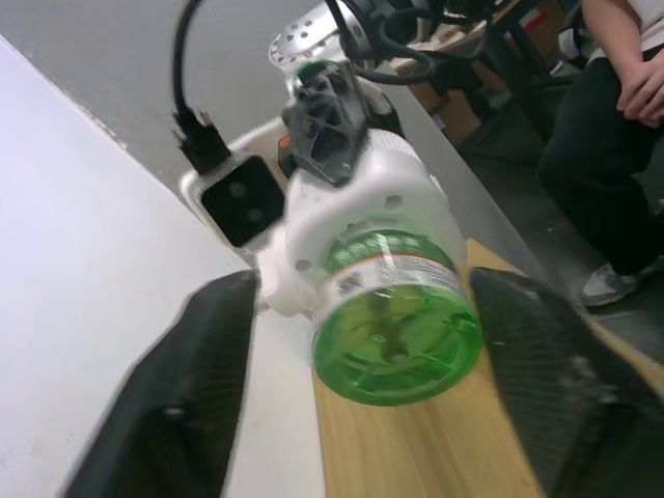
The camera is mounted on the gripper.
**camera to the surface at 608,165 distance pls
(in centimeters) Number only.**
85.4

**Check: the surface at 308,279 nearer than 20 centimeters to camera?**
Yes.

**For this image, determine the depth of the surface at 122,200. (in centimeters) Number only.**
56.9

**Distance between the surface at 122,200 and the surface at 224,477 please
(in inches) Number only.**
22.6

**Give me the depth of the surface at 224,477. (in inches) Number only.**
2.9

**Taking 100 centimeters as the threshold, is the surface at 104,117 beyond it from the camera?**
No.

